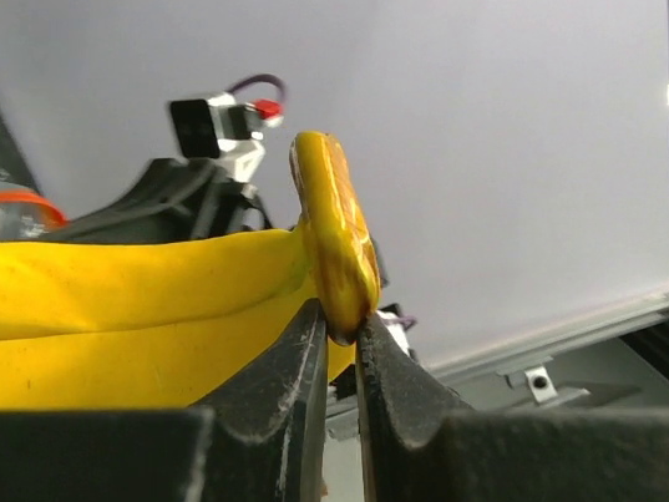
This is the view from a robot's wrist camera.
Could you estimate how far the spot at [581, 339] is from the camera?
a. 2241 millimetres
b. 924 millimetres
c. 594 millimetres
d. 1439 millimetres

b. 924 millimetres

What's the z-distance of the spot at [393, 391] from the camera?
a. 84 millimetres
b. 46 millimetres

a. 84 millimetres

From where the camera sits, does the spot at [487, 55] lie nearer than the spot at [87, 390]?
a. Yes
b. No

b. No

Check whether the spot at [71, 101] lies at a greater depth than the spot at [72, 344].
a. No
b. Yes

b. Yes

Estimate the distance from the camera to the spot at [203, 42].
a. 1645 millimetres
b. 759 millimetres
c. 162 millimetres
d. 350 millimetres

b. 759 millimetres

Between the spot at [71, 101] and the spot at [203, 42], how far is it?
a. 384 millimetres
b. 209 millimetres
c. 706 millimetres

b. 209 millimetres

